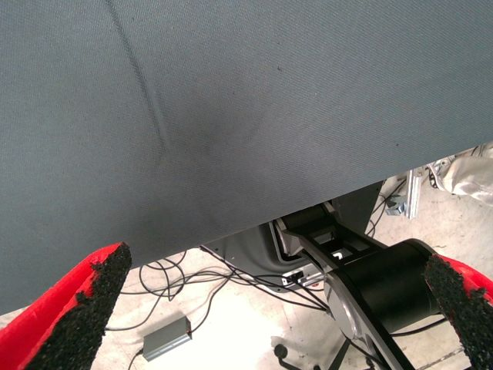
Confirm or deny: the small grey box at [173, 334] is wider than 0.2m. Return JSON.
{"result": false}

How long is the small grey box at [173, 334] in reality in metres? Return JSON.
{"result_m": 0.20}

